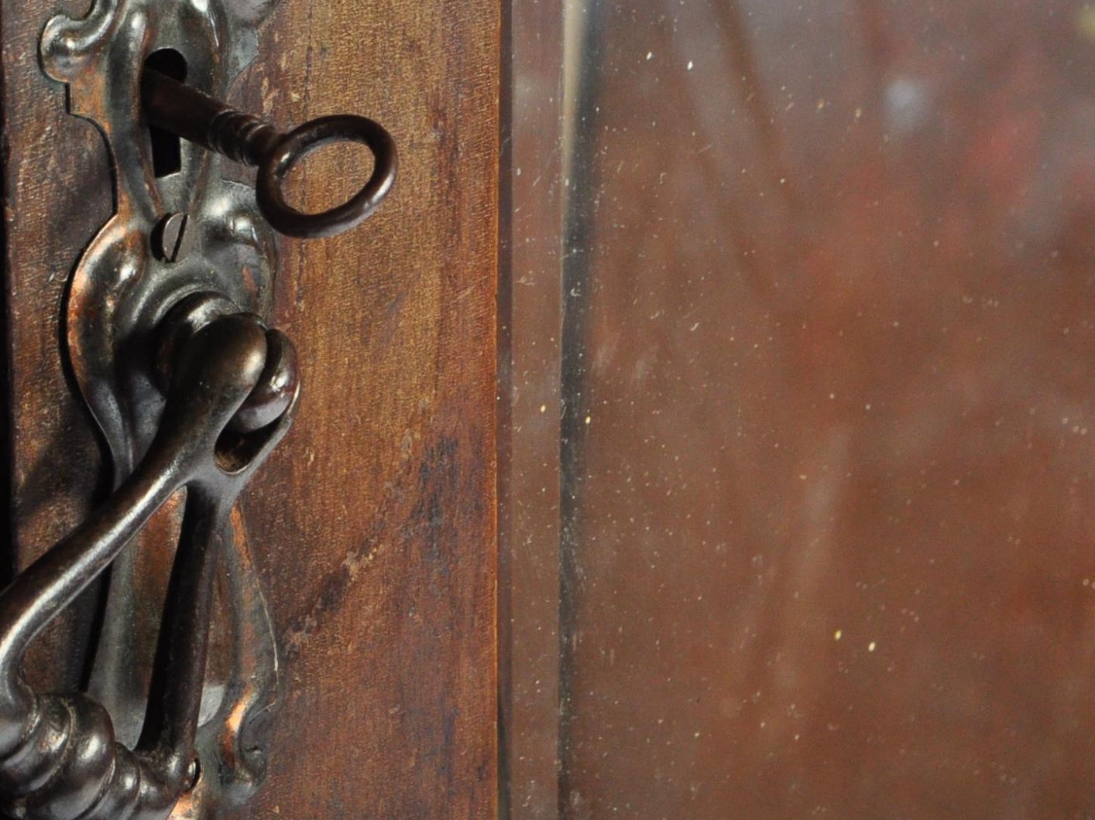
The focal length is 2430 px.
foreground pick, pixel (717, 697) vs the tarnished dark metal fitting located at (157, 386):
the tarnished dark metal fitting located at (157, 386)
pixel (307, 732) depth value:
32.2 cm
the keyhole located at (157, 135) z-depth:
29.9 cm
the dark metal escutcheon plate located at (158, 270) depth:
29.3 cm
pixel (348, 342) distance from lens:
31.7 cm
lens-to-pixel (123, 355) distance:
29.0 cm
d(the keyhole located at (157, 135), the tarnished dark metal fitting located at (157, 386)):
3.2 cm
